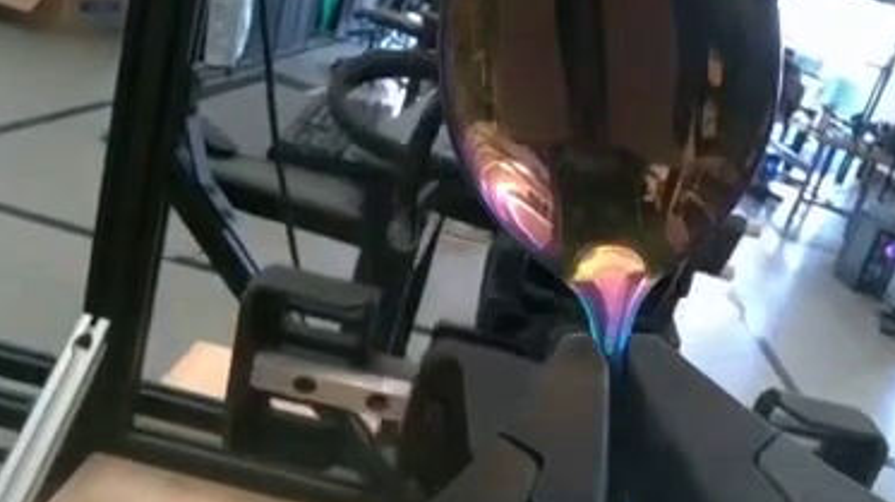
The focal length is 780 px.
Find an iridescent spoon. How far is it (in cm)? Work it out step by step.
Pixel: (610, 13)
Opposite edges: (447, 110), (773, 110)
Apparent size = 773 - 447 = 326 px
Real size ≈ 4.7 cm
Distance from the camera = focal length * real size / apparent size = 780 * 4.7 / 326 = 11.2 cm
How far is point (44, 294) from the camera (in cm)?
226.2
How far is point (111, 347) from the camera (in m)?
0.540
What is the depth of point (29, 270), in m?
2.346
